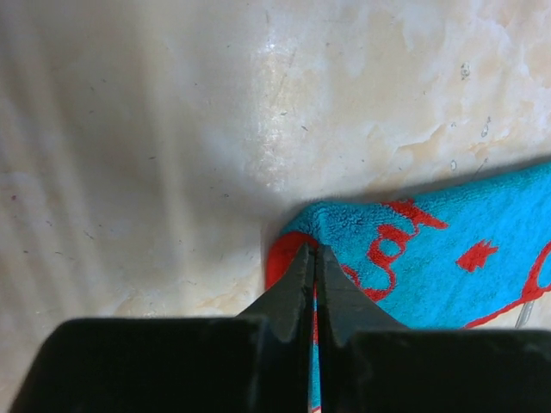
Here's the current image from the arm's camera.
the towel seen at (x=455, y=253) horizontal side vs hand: Right.
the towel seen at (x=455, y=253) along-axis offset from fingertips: 0.04 metres.
